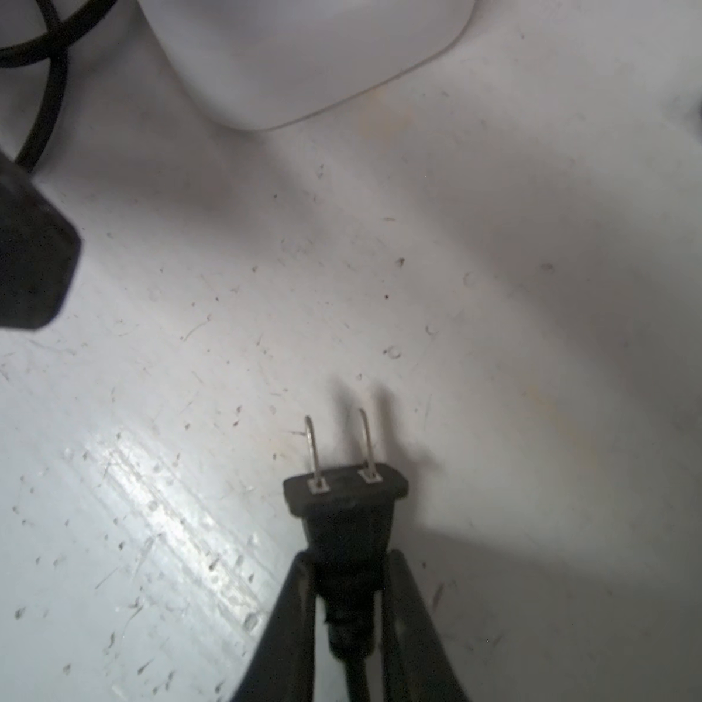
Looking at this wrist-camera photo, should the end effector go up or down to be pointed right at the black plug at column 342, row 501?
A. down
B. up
B. up
